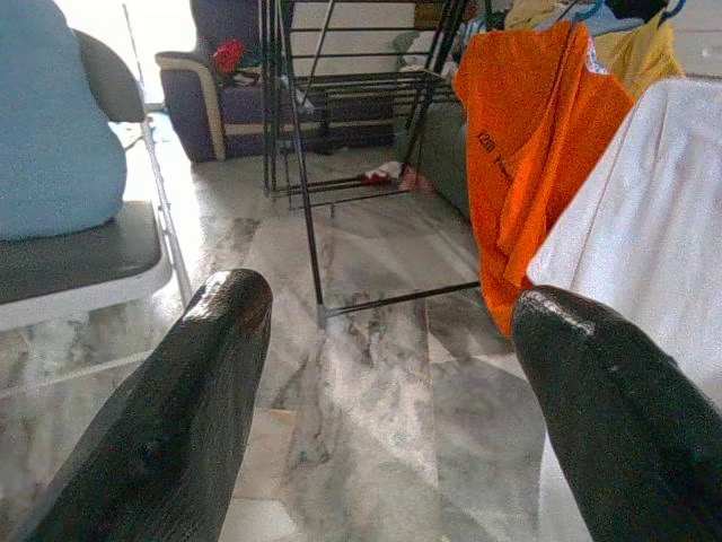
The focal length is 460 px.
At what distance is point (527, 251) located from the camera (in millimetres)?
765

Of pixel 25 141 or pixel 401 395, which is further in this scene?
pixel 401 395

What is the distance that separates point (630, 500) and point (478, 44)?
0.839 metres

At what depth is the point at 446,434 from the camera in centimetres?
93.0

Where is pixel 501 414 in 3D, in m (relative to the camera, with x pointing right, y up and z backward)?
(0.290, -0.308, -0.972)

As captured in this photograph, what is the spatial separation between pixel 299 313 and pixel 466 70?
0.716 metres

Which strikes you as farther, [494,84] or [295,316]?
[295,316]

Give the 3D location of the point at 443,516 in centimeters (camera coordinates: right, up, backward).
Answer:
(13.7, -42.9, -79.5)

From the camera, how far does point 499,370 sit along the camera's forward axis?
42.31 inches

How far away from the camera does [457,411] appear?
97.5cm

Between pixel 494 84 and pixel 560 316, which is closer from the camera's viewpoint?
pixel 560 316

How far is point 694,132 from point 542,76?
0.409 metres

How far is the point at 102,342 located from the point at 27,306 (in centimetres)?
48.4

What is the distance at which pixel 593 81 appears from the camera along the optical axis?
656 millimetres

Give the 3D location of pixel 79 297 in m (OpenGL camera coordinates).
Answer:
(-0.428, -0.041, -0.681)

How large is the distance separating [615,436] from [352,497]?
0.844 meters

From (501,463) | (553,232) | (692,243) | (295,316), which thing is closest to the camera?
(692,243)

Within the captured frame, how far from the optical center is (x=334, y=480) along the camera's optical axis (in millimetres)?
841

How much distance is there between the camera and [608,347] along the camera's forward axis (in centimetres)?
7.1

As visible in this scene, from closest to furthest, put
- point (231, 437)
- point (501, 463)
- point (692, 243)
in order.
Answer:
point (231, 437)
point (692, 243)
point (501, 463)

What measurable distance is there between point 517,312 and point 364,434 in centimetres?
88.1

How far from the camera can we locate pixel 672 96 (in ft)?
1.142

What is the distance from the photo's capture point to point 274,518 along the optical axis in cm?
78.3
